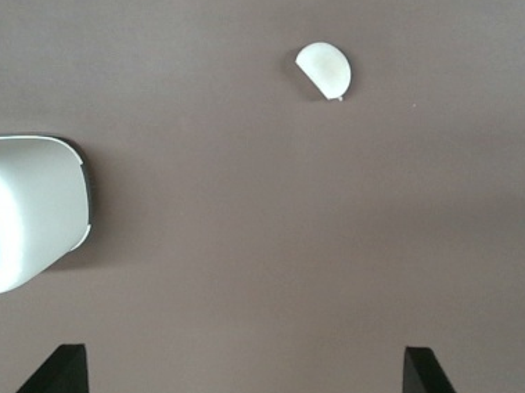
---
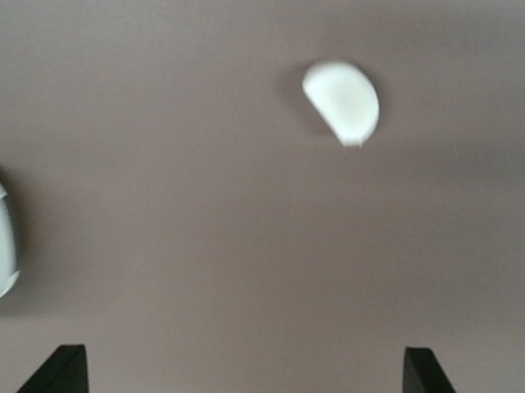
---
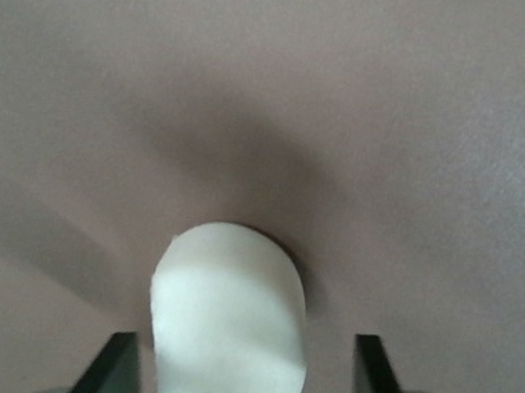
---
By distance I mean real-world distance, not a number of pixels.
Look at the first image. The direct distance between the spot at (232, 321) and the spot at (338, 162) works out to 228 millimeters.
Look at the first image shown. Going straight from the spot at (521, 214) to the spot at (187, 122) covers 393 millimeters.
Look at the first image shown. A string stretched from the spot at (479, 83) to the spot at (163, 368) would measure 498 millimeters.
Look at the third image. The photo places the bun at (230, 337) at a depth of 142 millimeters.
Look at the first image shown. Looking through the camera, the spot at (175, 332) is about 655 millimeters away.
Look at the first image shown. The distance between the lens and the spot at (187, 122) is 600 millimeters.
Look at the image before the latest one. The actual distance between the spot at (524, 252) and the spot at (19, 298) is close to 453 millimeters.
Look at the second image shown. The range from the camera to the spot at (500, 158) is 436 millimeters.
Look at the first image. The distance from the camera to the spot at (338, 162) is 602 millimeters.
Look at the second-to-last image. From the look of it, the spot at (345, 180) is 447 millimeters from the camera.
